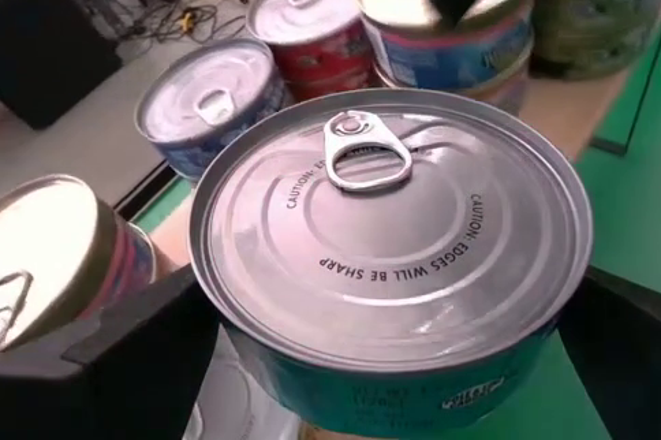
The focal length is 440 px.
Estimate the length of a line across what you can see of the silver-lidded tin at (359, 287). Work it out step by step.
Real size ≈ 7.8 cm
Endpoints: (293, 410), (462, 99)
Size in the image = √((462 - 293)² + (410 - 99)²) = 354 px
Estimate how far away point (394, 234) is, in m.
0.085
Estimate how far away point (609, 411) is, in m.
0.085
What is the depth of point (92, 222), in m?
0.174
